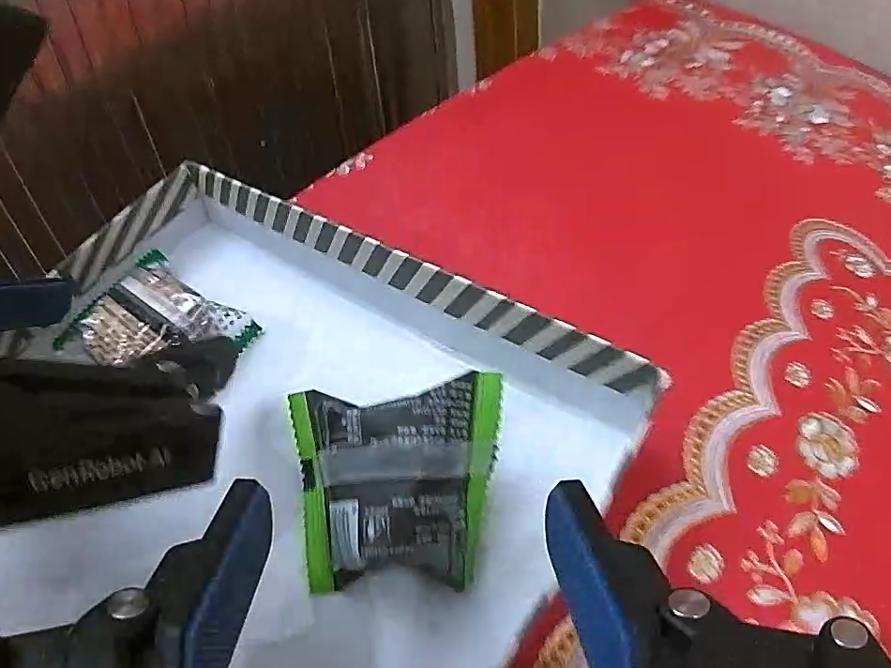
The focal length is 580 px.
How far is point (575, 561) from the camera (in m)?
0.096
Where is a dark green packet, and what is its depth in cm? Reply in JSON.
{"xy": [395, 478], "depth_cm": 14.6}
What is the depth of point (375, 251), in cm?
19.9
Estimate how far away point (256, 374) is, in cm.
21.2
